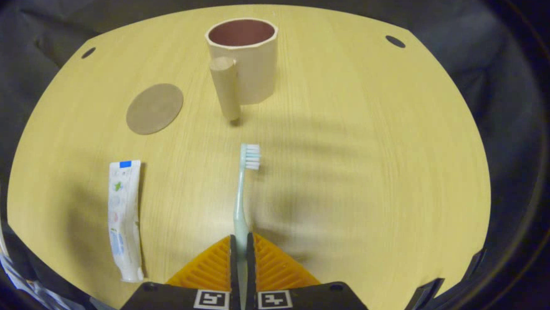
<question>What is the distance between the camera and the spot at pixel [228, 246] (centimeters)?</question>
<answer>12.2</answer>
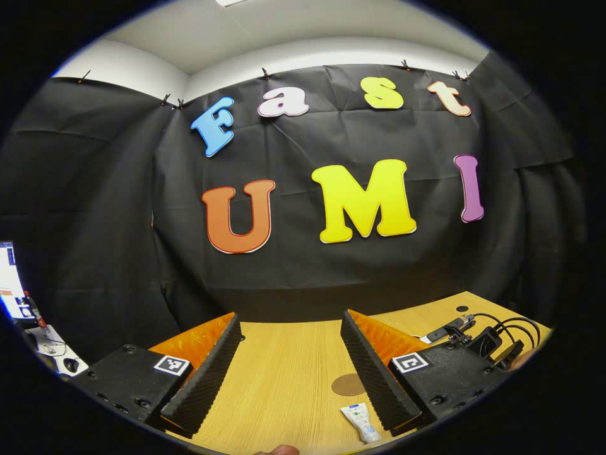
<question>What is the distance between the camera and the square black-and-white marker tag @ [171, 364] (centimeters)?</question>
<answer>5.4</answer>
